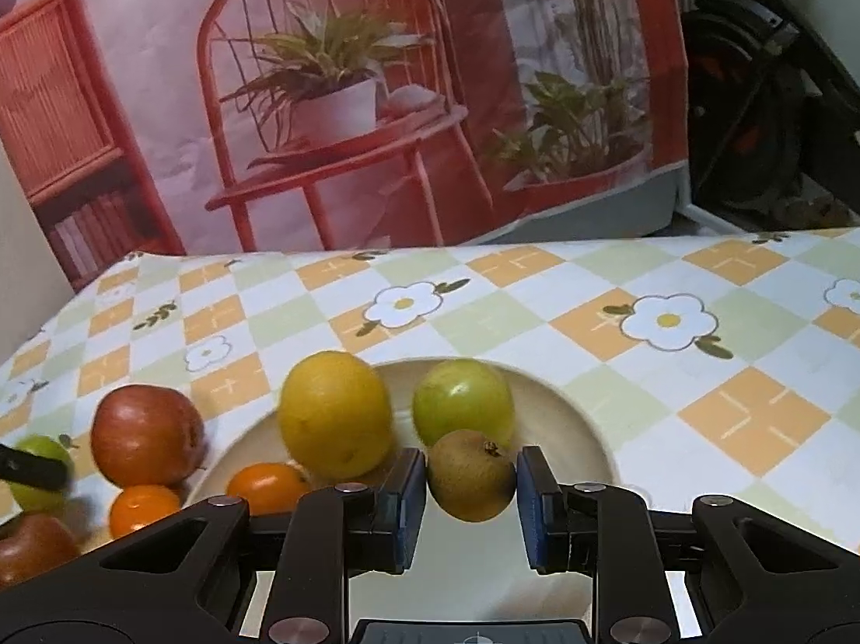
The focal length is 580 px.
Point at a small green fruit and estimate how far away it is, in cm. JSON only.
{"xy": [33, 496], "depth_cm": 25.2}
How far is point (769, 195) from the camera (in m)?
1.146
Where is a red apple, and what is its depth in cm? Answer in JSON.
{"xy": [145, 429], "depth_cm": 26.6}
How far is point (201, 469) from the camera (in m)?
0.306
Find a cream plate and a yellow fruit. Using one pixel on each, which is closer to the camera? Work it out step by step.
Cream plate: pixel (469, 570), depth ≈ 21.8 cm
Yellow fruit: pixel (335, 415), depth ≈ 24.4 cm
Comparison: 21.8 < 24.4
Answer: cream plate
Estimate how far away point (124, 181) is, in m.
0.767
